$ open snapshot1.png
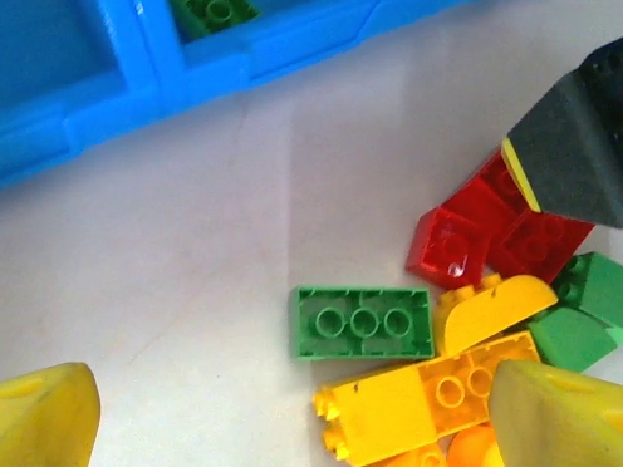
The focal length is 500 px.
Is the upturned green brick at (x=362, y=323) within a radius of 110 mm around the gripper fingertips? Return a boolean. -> False
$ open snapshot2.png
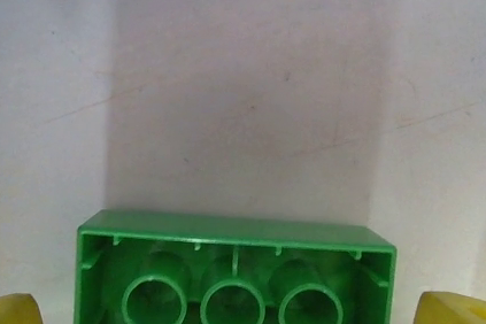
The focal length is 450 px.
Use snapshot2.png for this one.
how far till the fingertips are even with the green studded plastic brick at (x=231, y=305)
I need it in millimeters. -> 7 mm.
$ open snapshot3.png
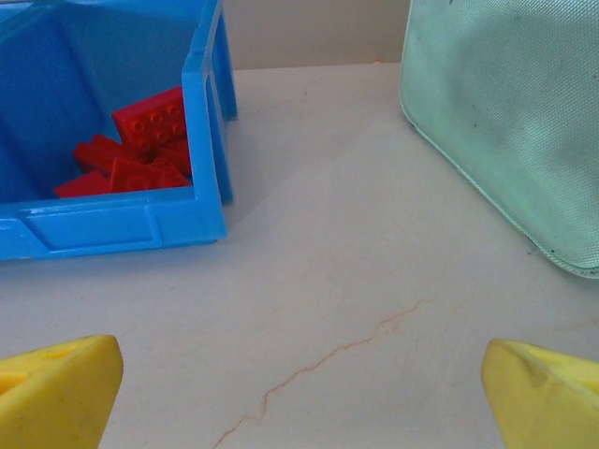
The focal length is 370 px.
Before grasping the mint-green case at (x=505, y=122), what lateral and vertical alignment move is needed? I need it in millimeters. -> 134 mm to the right; 25 mm up.
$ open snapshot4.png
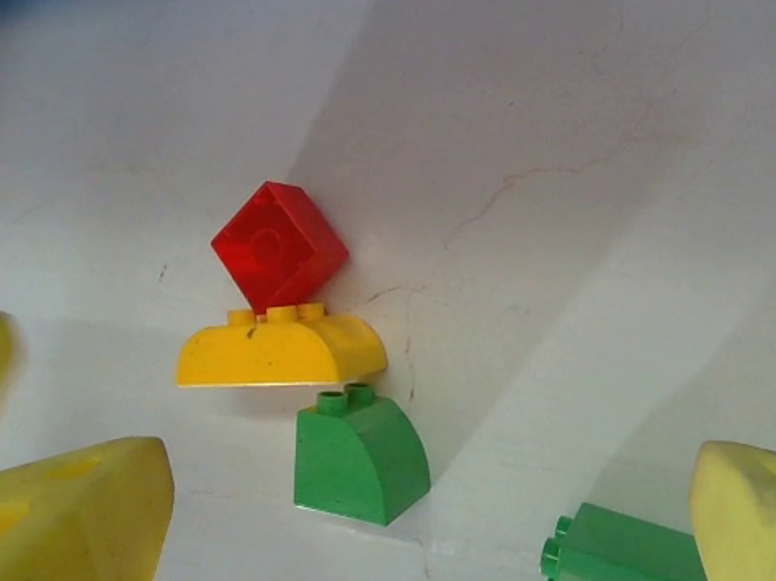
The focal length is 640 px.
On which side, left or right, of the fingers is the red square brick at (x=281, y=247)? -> Left.
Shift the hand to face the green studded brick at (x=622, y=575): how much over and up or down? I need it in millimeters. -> 46 mm to the right; 69 mm down.
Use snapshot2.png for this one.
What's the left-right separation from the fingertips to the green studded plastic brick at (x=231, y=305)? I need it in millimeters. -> 1 mm to the right.
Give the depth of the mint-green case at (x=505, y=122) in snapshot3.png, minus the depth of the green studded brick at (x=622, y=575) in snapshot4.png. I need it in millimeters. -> 86 mm.
